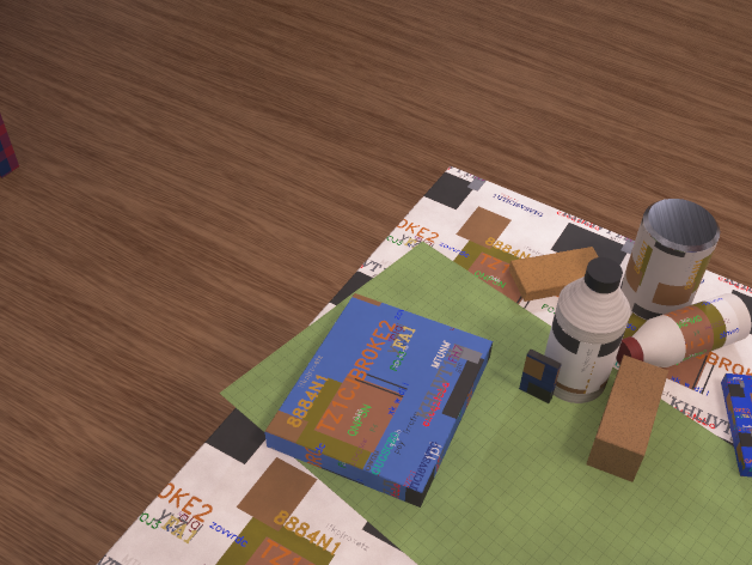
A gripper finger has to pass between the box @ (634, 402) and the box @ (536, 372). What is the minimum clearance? 49 mm
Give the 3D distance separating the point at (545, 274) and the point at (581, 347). 162 mm
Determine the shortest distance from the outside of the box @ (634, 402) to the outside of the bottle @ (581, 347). 6 mm
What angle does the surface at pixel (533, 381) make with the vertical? 0°
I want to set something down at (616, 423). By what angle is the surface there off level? 0°
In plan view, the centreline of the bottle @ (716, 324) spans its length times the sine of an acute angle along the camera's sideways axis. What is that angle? 67°
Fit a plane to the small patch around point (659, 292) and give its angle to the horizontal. 90°
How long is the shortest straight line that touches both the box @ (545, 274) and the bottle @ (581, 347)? 68 mm
